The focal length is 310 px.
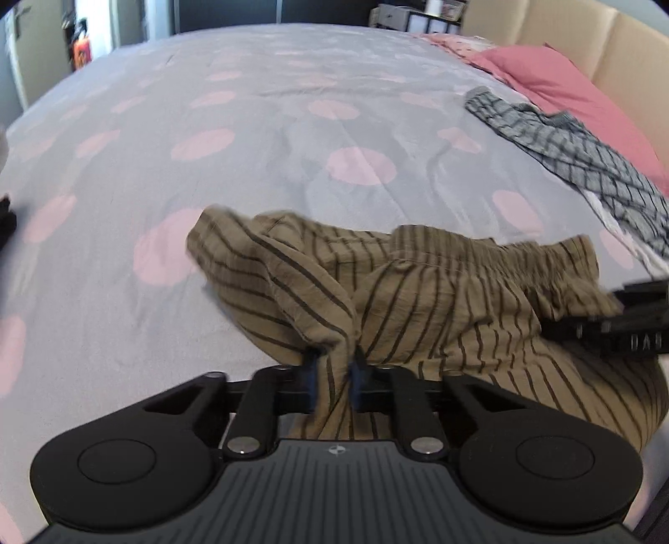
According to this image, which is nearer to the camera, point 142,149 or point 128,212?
point 128,212

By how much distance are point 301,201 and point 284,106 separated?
0.21 meters

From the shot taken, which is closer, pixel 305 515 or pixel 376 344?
pixel 305 515

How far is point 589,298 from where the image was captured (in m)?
0.15

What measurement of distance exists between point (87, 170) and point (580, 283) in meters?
0.48

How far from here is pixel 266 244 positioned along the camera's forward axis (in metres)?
0.16

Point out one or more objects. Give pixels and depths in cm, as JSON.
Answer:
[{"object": "tan striped shorts", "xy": [438, 301], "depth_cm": 16.1}, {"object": "bed", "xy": [259, 138], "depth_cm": 30.9}, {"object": "grey checked garment", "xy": [576, 150], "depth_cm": 33.6}, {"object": "pink pillow", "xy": [556, 79], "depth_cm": 61.6}]

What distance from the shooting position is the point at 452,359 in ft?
0.51

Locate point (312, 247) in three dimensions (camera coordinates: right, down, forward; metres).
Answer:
(-0.014, -0.019, 0.184)

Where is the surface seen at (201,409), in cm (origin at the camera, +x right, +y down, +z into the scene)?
(-3.5, 3.3, 7.0)

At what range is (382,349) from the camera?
0.512 feet

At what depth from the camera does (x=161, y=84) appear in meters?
0.44

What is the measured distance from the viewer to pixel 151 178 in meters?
0.25

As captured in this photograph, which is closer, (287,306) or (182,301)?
(287,306)

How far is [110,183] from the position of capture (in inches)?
9.66

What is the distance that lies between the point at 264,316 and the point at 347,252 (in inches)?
2.35

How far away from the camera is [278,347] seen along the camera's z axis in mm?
161

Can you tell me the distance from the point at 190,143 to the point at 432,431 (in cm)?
35.0
